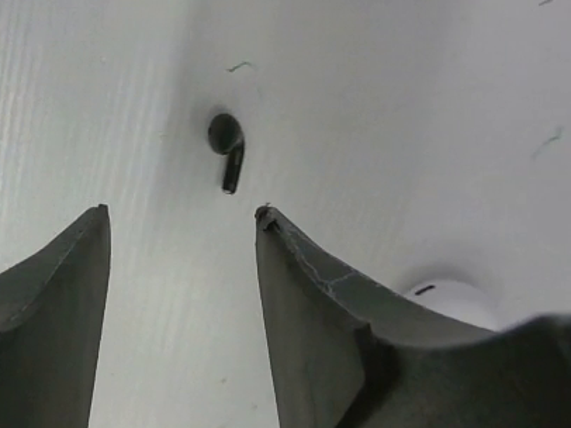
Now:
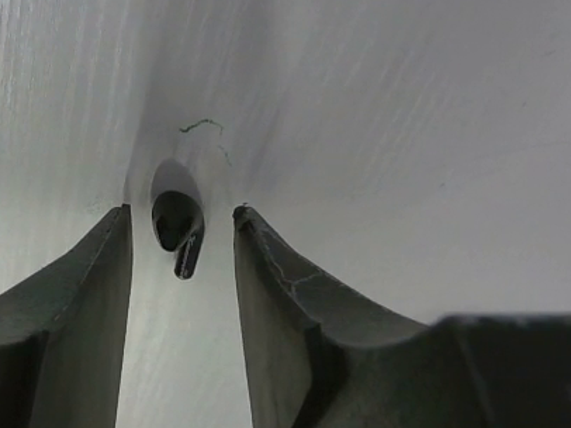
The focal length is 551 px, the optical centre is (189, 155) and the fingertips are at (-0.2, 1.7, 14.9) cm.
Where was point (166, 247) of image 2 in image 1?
[215, 149]
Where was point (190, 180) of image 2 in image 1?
[235, 108]
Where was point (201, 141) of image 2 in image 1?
[243, 77]
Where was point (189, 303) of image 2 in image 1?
[234, 221]
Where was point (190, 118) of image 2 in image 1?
[235, 60]
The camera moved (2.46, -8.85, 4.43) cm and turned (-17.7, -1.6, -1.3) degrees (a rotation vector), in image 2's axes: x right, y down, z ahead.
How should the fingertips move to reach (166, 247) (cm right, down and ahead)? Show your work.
Same point in image 1: (215, 149)
Lens distortion: small
Corrected for the turn = (215, 149) rotated by (17.7, 1.6, 1.3) degrees = (235, -27)
Disparity in y = -27 - 247 = -274 px
Pixels from centre = -27 - 155 = -182 px
Depth = (focal length * move down - pixels from centre * move ahead) / disparity = (551 * (-8.85) - (-182) * 4.43) / (-274) = (-4876.35 - (-806.26)) / (-274) = -4070.09 / (-274) = 14.9 cm
Right of the camera = (x - centre x) * depth / focal length = (166 - 189) * 14.9 / 551 = -0.6 cm
Down from the camera = (y - centre y) * depth / focal length = (247 - 155) * 14.9 / 551 = 2.5 cm
From the fingertips = (right, down, depth) - fingertips = (-0.6, 2.5, 14.9) - (-0.2, 1.7, 14.9) = (-0.4, 0.8, 0.0) cm
Between the fingers? yes
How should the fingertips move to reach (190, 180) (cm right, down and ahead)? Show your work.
Same point in image 1: (235, 108)
Lens distortion: small
Corrected for the turn = (235, 108) rotated by (17.7, 1.6, 1.3) degrees = (258, -73)
Disparity in y = -73 - 180 = -253 px
Pixels from centre = -73 - 155 = -228 px
Depth = (focal length * move down - pixels from centre * move ahead) / disparity = (551 * (-8.85) - (-228) * 4.43) / (-253) = (-4876.35 - (-1010.04)) / (-253) = -3866.31 / (-253) = 15.3 cm
Right of the camera = (x - centre x) * depth / focal length = (190 - 189) * 15.3 / 551 = 0.0 cm
Down from the camera = (y - centre y) * depth / focal length = (180 - 155) * 15.3 / 551 = 0.7 cm
From the fingertips = (right, down, depth) - fingertips = (0.0, 0.7, 15.3) - (-0.2, 1.7, 14.9) = (0.2, -1.0, 0.4) cm
Between the fingers? maybe
